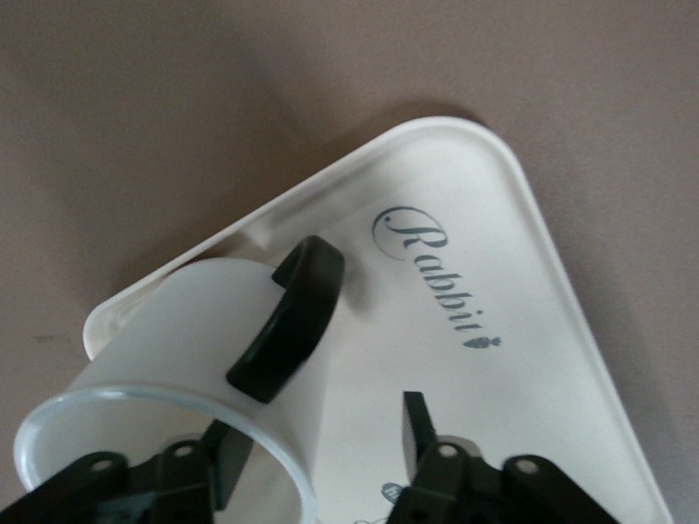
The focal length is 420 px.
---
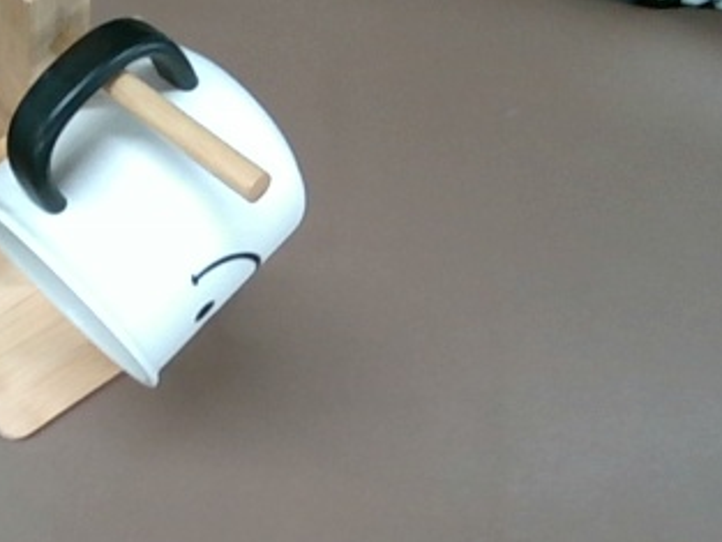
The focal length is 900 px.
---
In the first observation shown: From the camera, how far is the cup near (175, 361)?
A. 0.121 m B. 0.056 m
A
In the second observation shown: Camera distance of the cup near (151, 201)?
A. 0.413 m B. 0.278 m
B
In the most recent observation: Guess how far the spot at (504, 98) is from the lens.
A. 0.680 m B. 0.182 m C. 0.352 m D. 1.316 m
A
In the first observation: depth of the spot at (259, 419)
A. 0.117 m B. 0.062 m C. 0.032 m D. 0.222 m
A
